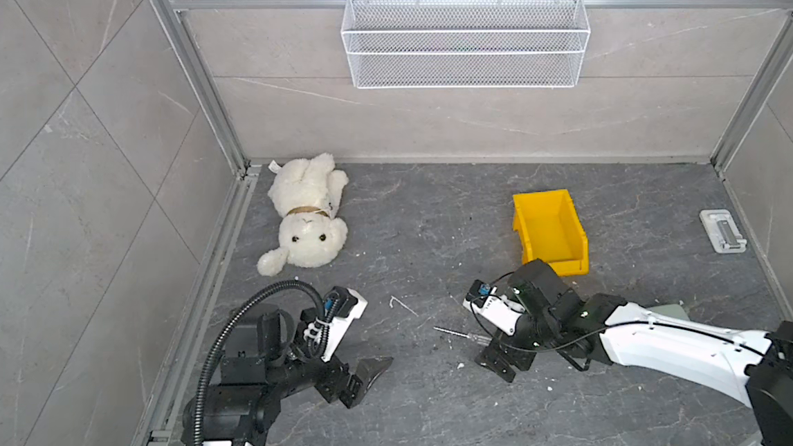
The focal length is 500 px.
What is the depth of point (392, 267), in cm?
104.0
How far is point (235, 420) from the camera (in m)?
0.514
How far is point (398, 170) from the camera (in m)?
1.223
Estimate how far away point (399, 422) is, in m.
0.849
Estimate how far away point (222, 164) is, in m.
1.219
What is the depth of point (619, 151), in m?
1.264
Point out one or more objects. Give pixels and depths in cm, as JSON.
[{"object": "small white plastic tray", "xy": [719, 225], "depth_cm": 109.9}, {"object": "small metal hex key", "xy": [404, 305], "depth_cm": 98.8}]
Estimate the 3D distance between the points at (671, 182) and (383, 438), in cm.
85.7
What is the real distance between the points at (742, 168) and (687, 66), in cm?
32.2
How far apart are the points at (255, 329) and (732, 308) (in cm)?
87.6
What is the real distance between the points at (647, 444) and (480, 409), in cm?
27.8
